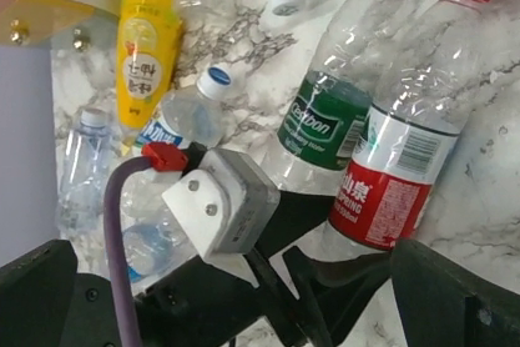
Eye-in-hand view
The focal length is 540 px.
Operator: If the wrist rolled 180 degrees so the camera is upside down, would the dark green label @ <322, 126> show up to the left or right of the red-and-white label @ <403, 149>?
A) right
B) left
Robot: A
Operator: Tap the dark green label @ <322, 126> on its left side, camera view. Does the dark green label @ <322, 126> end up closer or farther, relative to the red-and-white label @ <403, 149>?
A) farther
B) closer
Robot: B
